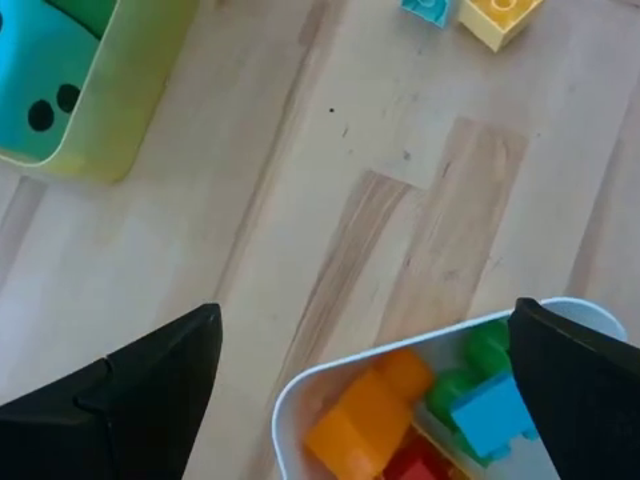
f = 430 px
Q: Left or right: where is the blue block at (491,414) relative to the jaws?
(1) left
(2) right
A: 2
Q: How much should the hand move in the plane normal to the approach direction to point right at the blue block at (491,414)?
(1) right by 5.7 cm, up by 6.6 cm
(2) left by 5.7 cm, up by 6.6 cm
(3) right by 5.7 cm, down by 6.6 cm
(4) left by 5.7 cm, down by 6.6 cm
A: 3
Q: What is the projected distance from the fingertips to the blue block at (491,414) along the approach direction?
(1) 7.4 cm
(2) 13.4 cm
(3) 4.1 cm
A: 3
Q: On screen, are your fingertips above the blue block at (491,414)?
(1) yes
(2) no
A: 1
